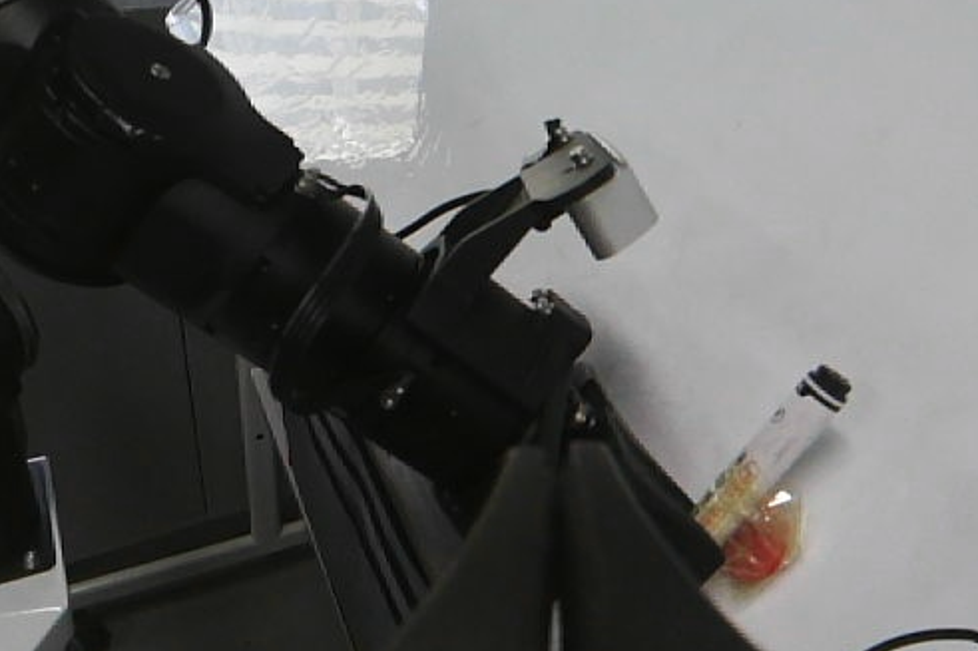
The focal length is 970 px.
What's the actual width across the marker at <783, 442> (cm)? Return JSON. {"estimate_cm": 1.6}
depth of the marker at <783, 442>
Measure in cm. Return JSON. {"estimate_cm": 33.7}
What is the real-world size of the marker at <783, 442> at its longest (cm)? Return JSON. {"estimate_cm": 7.1}
